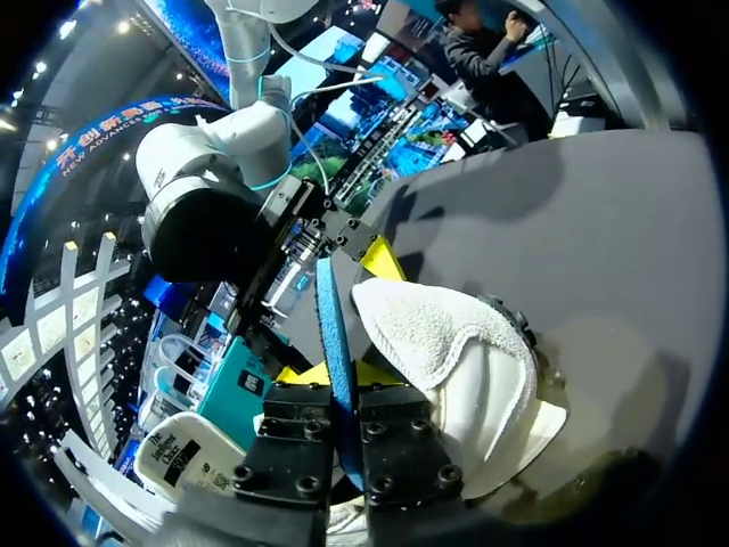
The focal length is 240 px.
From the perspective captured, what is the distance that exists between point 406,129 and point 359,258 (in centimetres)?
248.0

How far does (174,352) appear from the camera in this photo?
4.19 meters

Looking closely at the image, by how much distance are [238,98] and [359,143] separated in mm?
1932

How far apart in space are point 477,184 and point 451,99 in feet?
4.48

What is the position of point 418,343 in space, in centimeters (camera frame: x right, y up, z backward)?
(2.1, -2.4, -7.8)

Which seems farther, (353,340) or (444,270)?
(353,340)

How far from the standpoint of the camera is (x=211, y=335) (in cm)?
514.1

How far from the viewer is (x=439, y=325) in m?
0.08

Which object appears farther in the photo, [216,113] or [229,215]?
[216,113]

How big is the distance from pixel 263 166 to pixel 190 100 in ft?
17.97

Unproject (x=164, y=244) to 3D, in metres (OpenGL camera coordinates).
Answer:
(-0.106, 0.016, -0.102)

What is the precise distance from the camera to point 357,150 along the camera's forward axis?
2146 mm

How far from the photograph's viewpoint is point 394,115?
2.07 meters

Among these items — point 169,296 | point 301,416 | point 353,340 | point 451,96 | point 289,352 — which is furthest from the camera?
point 169,296

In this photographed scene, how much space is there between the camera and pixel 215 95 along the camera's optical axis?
363.1 cm

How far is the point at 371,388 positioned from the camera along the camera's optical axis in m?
0.09

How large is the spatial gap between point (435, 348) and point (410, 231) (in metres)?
0.35

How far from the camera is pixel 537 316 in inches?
5.08

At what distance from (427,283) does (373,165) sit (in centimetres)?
219.3

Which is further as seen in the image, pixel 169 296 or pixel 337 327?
pixel 169 296

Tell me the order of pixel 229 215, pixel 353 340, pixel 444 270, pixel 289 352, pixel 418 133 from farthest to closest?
pixel 418 133
pixel 353 340
pixel 444 270
pixel 289 352
pixel 229 215

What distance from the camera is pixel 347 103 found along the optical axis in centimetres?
196.1

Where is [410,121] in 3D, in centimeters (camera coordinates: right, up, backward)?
(55.5, 154.2, -206.8)
